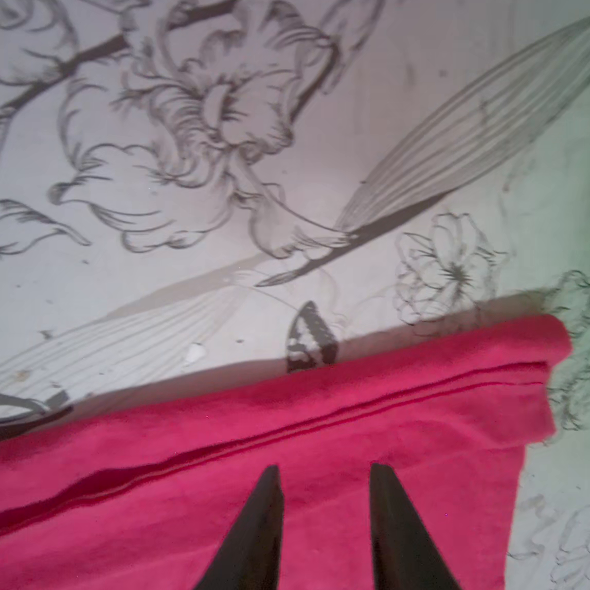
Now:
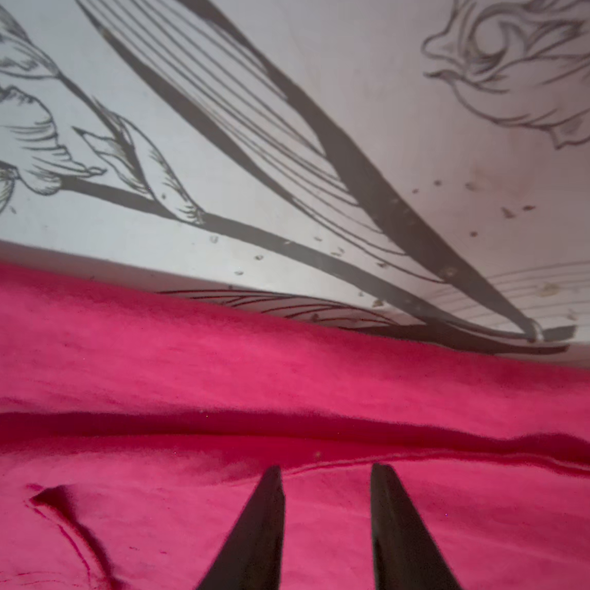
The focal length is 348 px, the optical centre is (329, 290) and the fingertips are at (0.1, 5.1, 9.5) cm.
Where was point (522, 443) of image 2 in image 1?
[66, 493]
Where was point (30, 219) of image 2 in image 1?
out of view
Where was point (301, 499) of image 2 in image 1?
out of view
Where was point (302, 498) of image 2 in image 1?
out of view
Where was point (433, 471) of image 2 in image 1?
[14, 549]
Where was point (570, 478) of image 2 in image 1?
[104, 503]
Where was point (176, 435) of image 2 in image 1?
out of view
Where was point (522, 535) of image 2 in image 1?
[121, 560]
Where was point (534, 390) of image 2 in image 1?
[34, 455]
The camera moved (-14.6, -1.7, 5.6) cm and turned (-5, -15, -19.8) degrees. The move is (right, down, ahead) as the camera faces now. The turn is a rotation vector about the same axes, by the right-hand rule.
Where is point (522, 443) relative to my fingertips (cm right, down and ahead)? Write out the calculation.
In image 1: (66, 493)
Lens distortion: small
With the camera's turn undone = (66, 493) rotated by (5, 15, 19.8) degrees = (156, 360)
Shift in x = 156 − 522 = -366 px
Pixels from centre = 156 − 329 = -173 px
Depth = (focal length × move right − pixels from centre × move ahead) / shift = (348 × (-14.6) − (-173) × 5.6) / (-366) = (-5080.8 − (-968.8)) / (-366) = -4112 / (-366) = 11.2 cm
Right of the camera ≈ 6.2 cm
Down from the camera ≈ 4.6 cm
From the fingertips = (right, down, depth) − fingertips = (6.2, 4.6, 11.2) − (0.1, 5.1, 9.5) = (6.1, -0.5, 1.7) cm
Between the fingers? no
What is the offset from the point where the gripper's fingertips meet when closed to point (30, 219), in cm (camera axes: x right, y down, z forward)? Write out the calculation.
In image 1: out of view, so can't triangulate
Depth ≈ 12.5 cm
Right of the camera ≈ -10.8 cm
Down from the camera ≈ -2.4 cm
From the fingertips = (right, down, depth) − fingertips = (-10.8, -2.4, 12.5) − (0.1, 5.1, 9.5) = (-10.9, -7.5, 3.0) cm
Between the fingers? no
